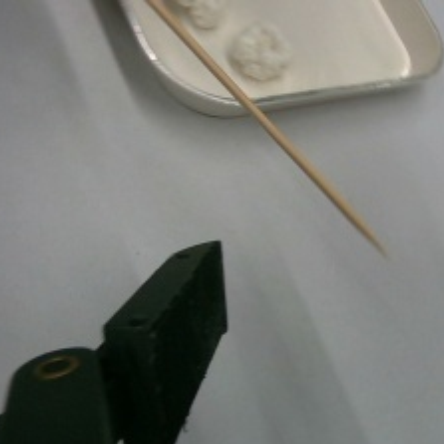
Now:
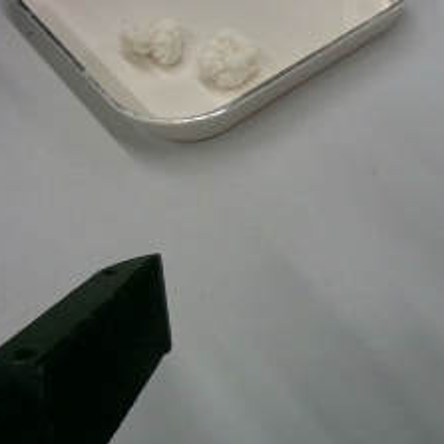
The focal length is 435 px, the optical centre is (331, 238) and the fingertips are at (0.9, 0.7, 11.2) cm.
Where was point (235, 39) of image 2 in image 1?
[277, 37]
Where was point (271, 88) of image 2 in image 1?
[295, 102]
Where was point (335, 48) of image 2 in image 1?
[355, 92]
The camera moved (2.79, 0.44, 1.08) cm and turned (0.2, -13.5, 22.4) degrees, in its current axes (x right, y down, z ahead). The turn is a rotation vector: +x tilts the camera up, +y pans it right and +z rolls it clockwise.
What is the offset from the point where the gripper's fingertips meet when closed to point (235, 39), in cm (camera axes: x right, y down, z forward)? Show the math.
In image 1: (277, 37)
Lens distortion: small
Without the rotation = (277, 37) rotated by (-0.2, 13.5, -22.4) degrees = (307, 58)
Shift in x = 307 − 235 = 72 px
Pixels from centre = 307 − 331 = -24 px
Depth = (focal length × move right − pixels from centre × move ahead) / shift = (435 × 2.79 − (-24) × 1.08) / 72 = (1213.65 − (-25.92)) / 72 = 1239.57 / 72 = 17.2 cm
Right of the camera = (x − centre x) × depth / focal length = (235 − 331) × 17.2 / 435 = -3.8 cm
Down from the camera = (y − centre y) × depth / focal length = (39 − 238) × 17.2 / 435 = -7.9 cm
Offset = (right, down, depth) − fingertips = (-3.8, -7.9, 17.2) − (0.9, 0.7, 11.2) = (-4.7, -8.6, 6.0) cm
Would closing now pinch that exact spot? no
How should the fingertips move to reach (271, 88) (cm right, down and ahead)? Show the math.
In image 1: (295, 102)
Lens distortion: small
Without the rotation = (295, 102) rotated by (-0.2, 13.5, -22.4) degrees = (347, 108)
Shift in x = 347 − 271 = 76 px
Pixels from centre = 347 − 331 = 16 px
Depth = (focal length × move right − pixels from centre × move ahead) / shift = (435 × 2.79 − 16 × 1.08) / 76 = (1213.65 − 17.28) / 76 = 1196.37 / 76 = 15.7 cm
Right of the camera = (x − centre x) × depth / focal length = (271 − 331) × 15.7 / 435 = -2.2 cm
Down from the camera = (y − centre y) × depth / focal length = (88 − 238) × 15.7 / 435 = -5.4 cm
Offset = (right, down, depth) − fingertips = (-2.2, -5.4, 15.7) − (0.9, 0.7, 11.2) = (-3.1, -6.1, 4.5) cm
Would closing now pinch that exact spot? no
